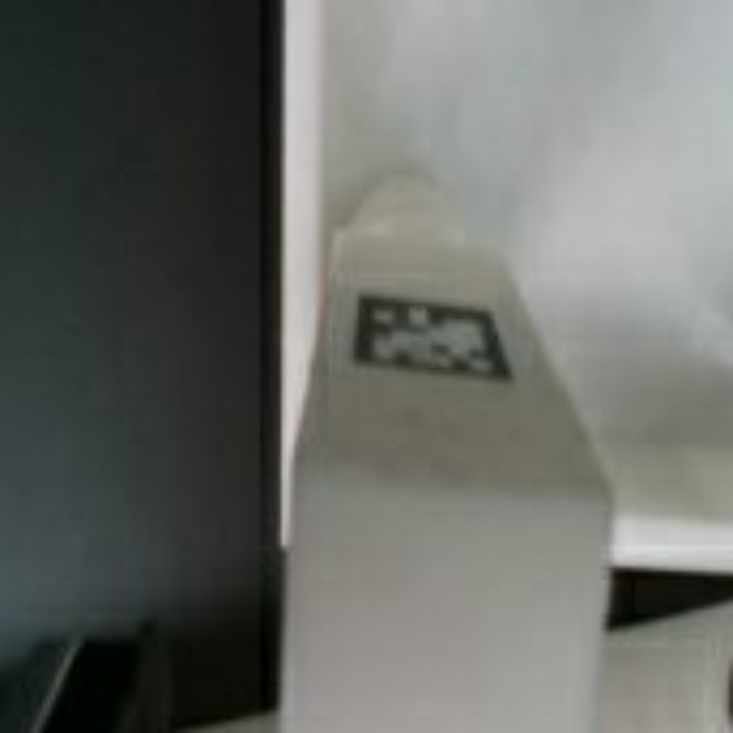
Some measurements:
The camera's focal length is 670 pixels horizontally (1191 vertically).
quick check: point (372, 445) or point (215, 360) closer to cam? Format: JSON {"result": "point (372, 445)"}
